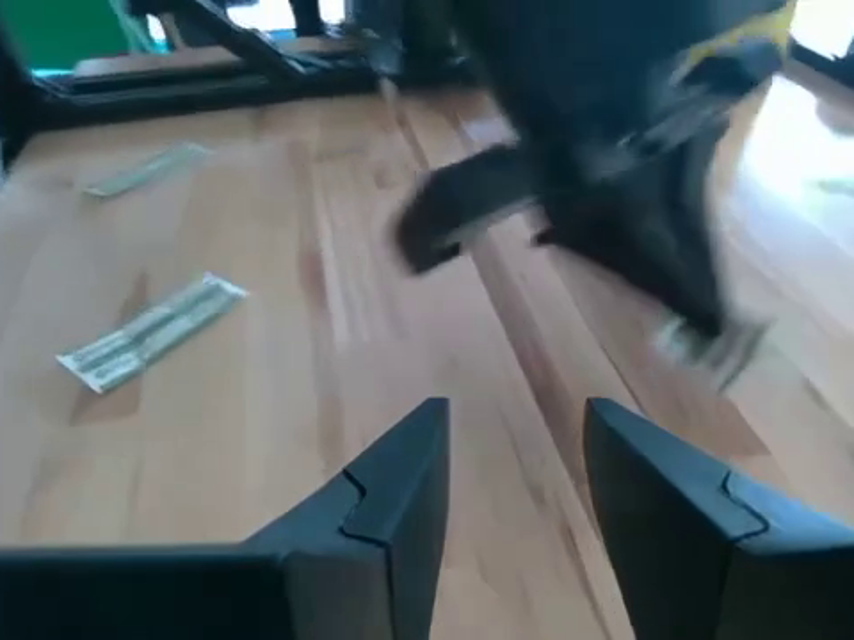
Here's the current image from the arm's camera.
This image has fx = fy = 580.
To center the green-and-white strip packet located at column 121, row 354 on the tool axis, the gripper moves 190 millimeters left and 64 millimeters down.
